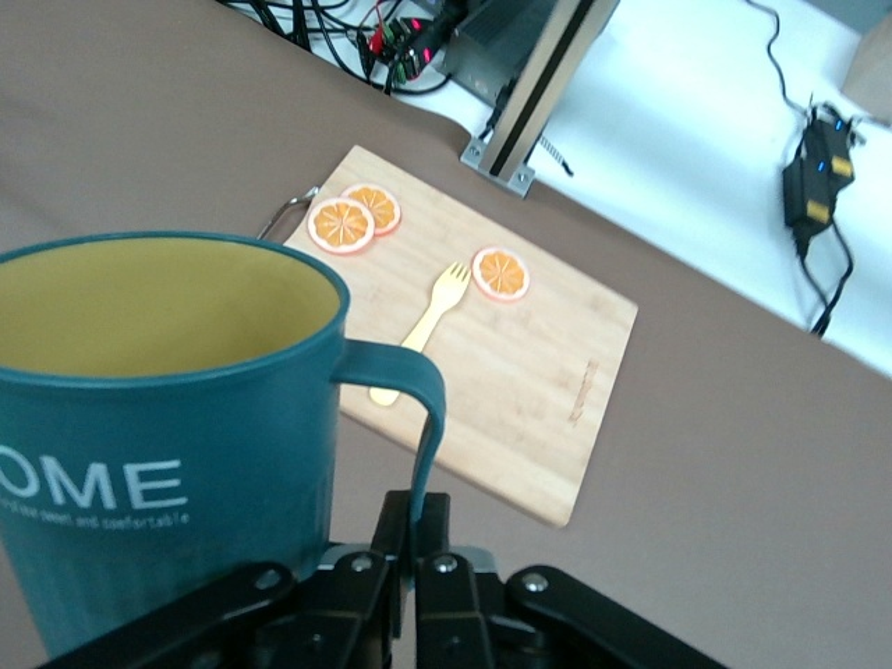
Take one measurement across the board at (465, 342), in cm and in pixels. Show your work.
True size ≈ 32.3 cm
Endpoints: (287, 240), (601, 420)
Size in pixels = √((601 − 287)² + (420 − 240)²) = 362 px
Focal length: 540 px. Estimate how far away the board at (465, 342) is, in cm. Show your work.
Distance = focal length × true size ÷ size in pixels = 540 × 32.3 ÷ 362 = 48.2 cm
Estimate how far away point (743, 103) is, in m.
0.78
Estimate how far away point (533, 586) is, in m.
0.11
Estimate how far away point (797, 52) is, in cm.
88.0
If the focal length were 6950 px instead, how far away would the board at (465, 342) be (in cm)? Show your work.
Distance = focal length × true size ÷ size in pixels = 6950 × 32.3 ÷ 362 = 620.1 cm
